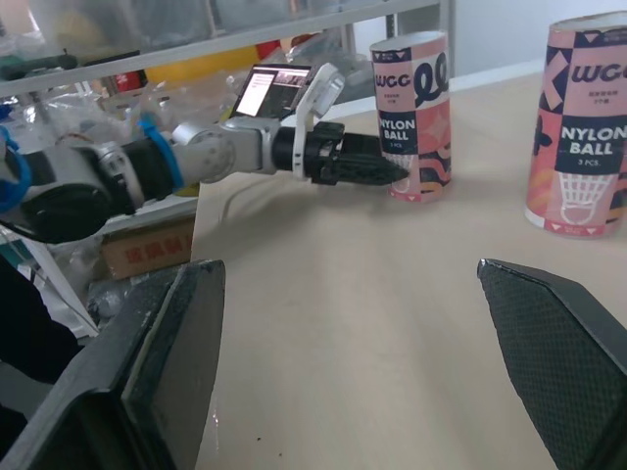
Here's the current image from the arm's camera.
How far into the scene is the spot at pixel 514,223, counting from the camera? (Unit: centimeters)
32.0 cm
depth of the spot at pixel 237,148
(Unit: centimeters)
40.3 cm
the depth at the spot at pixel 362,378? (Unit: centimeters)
21.7 cm
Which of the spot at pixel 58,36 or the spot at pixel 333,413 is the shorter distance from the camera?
The spot at pixel 333,413
